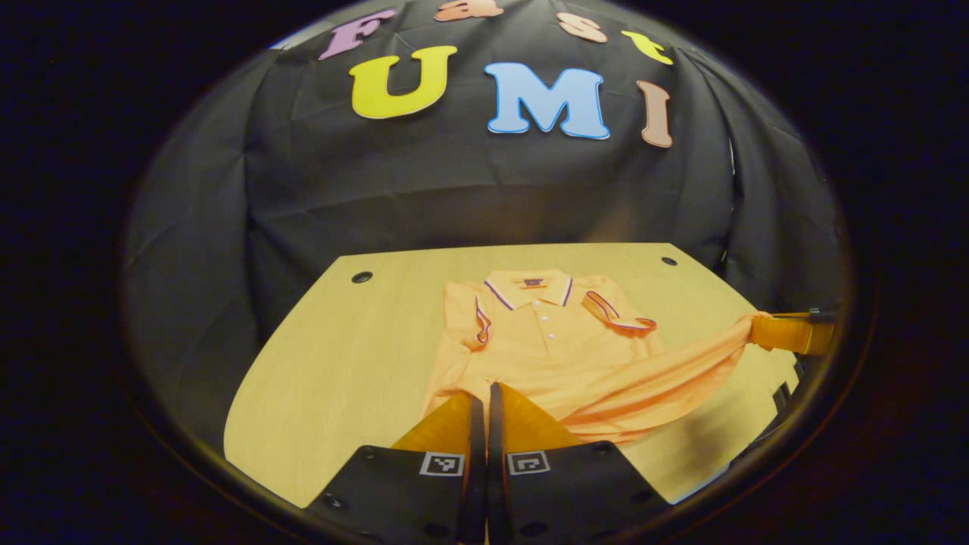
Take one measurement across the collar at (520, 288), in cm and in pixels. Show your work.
True size ≈ 15.7 cm
Edge pixels: (492, 290), (571, 287)
Size in the image = √((571 − 492)² + (290 − 287)²) = 79 px
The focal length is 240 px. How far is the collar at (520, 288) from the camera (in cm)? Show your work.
Depth = focal length × true size ÷ size in the image = 240 × 15.7 ÷ 79 = 47.7 cm
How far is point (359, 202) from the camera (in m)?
0.629
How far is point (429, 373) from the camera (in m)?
0.300
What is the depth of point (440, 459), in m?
0.061
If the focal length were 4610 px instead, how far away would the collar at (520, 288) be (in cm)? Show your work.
Depth = focal length × true size ÷ size in the image = 4610 × 15.7 ÷ 79 = 916.2 cm
